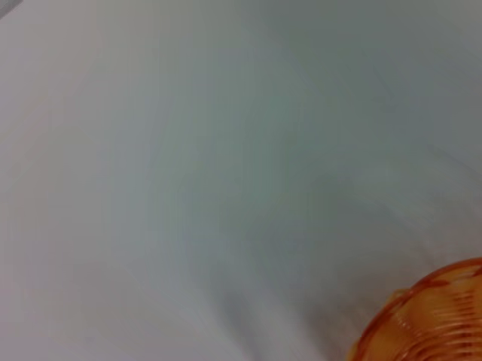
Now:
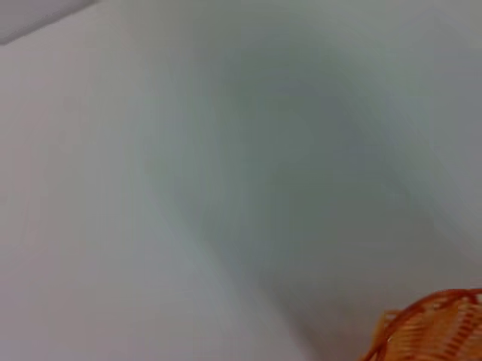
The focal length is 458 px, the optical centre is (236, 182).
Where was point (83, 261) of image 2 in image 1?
[113, 246]
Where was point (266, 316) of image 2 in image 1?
[311, 271]
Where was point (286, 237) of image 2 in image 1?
[321, 184]
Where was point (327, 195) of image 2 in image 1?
[360, 129]
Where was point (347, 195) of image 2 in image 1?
[384, 125]
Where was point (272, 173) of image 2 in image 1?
[294, 117]
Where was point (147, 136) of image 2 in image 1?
[154, 104]
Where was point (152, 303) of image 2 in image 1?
[190, 277]
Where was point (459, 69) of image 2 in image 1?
out of view
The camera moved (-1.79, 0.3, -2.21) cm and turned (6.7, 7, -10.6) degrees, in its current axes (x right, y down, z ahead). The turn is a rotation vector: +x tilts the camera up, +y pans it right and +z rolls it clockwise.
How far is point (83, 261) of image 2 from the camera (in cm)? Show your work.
Same point in image 1: (113, 246)
Lens distortion: small
Without the rotation = (113, 246) rotated by (-6.7, -7, 10.6) degrees = (32, 275)
Shift in x = 32 - 83 = -51 px
Pixels from centre = 32 - 236 = -204 px
Depth = (focal length · move right - pixels from centre · move ahead) / shift = (458 · (-1.79) - (-204) · (-2.21)) / (-51) = (-819.82 - 450.84) / (-51) = -1270.66 / (-51) = 24.9 cm
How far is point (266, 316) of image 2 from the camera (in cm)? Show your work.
Same point in image 1: (311, 271)
Lens distortion: small
Without the rotation = (311, 271) rotated by (-6.7, -7, 10.6) degrees = (233, 334)
Shift in x = 233 - 266 = -33 px
Pixels from centre = 233 - 236 = -3 px
Depth = (focal length · move right - pixels from centre · move ahead) / shift = (458 · (-1.79) - (-3) · (-2.21)) / (-33) = (-819.82 - 6.63) / (-33) = -826.45 / (-33) = 25.0 cm
